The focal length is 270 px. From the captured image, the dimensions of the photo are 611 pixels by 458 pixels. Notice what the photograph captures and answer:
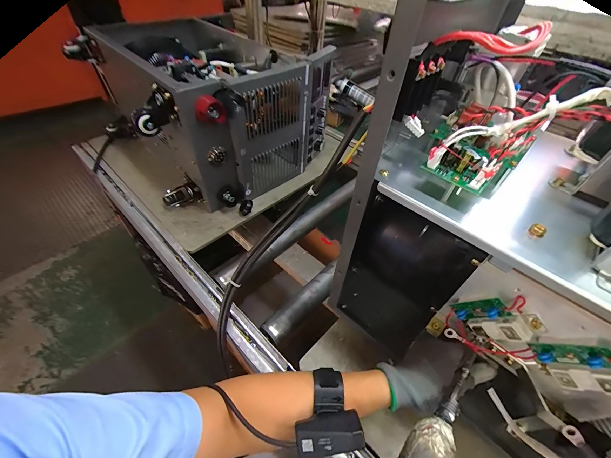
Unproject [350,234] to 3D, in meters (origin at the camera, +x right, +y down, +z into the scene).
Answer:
(0.057, 0.006, 0.338)

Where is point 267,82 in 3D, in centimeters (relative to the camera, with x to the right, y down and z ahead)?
(-7.2, -27.7, 50.9)

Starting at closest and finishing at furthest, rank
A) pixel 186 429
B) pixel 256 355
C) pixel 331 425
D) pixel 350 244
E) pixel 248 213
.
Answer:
pixel 186 429
pixel 331 425
pixel 350 244
pixel 256 355
pixel 248 213

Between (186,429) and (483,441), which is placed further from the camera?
(483,441)

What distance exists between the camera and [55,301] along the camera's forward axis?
49.67 inches

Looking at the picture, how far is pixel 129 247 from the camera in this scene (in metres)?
1.421

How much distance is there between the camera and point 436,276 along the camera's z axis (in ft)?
1.188

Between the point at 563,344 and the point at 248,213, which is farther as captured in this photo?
the point at 248,213

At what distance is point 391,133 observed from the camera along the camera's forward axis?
11.55 inches

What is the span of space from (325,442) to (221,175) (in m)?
0.521

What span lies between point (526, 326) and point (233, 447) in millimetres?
354

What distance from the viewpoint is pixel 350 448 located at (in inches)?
10.56

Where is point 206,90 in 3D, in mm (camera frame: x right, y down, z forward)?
(-168, -234, 454)

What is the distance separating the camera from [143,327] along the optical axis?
116.6 cm

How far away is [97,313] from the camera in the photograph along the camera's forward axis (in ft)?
4.149

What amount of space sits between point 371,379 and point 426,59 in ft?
1.103

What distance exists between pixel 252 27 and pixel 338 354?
108.4 cm

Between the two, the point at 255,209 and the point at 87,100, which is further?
the point at 87,100

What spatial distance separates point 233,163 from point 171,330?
3.139ft

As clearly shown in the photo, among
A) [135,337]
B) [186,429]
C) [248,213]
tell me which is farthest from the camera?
[135,337]

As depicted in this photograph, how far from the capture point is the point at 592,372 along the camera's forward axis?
26.9 cm

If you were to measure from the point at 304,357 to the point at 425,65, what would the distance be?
417 mm

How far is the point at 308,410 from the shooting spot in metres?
0.307
